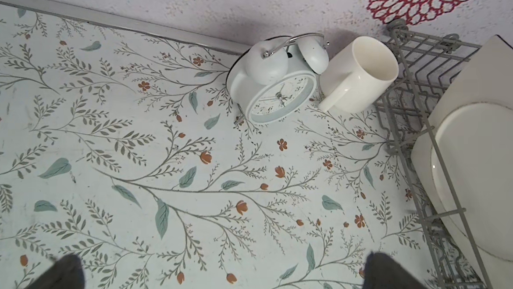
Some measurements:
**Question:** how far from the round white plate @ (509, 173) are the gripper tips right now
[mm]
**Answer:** Approximately 374 millimeters.

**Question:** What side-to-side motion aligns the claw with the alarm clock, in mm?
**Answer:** Best guess: 40 millimeters right.

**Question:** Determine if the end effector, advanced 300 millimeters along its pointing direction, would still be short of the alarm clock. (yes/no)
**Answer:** no

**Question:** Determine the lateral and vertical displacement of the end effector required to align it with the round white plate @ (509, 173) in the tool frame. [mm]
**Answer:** The gripper should go 299 millimeters right and 120 millimeters down.

